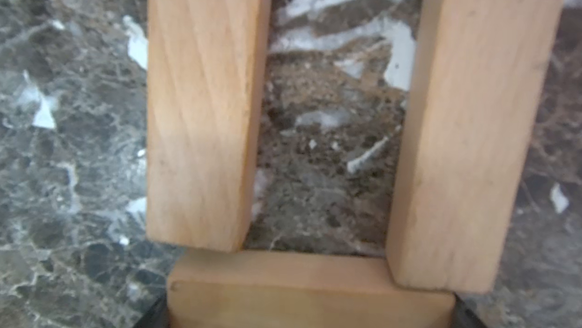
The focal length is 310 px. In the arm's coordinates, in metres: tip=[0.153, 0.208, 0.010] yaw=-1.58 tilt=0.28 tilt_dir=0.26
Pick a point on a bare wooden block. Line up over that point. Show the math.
Bare wooden block: pixel (292, 310)
Going straight down, the gripper lands at: (307, 310)
Offset right in the picture ≈ -0.004 m
Offset up in the picture ≈ 0.010 m
Picture right, in the arm's axes = (cos(yaw), sin(yaw)) = (cos(-1.58), sin(-1.58)) = (-0.009, -1.000)
Picture up, in the arm's axes = (-sin(yaw), cos(yaw)) = (1.000, -0.009)
Move = offset right * picture right + offset up * picture up = -0.004 * (-0.009, -1.000) + 0.010 * (1.000, -0.009) = (0.010, 0.004) m
New position = tip + move = (0.153, 0.208) + (0.010, 0.004) = (0.163, 0.212) m
Distance to move = sqrt(0.010^2 + 0.004^2) = 0.011 m
Lined up to begin with (within 0.02 m)? 0.011 < 0.02, so yes
